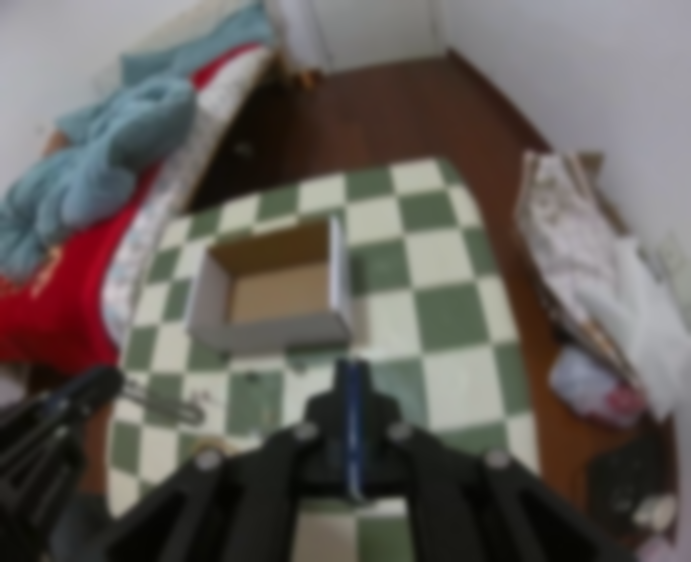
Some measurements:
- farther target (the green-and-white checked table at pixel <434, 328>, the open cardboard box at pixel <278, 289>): the open cardboard box
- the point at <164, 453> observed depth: 31.3 cm
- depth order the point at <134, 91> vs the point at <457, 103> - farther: the point at <457, 103>
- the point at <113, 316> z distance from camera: 47.8 cm
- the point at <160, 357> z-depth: 39.8 cm
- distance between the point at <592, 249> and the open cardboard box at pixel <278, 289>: 67.6 cm
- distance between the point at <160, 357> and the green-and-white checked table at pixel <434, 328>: 38.7 cm
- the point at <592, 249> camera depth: 55.0 cm
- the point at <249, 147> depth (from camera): 154.1 cm
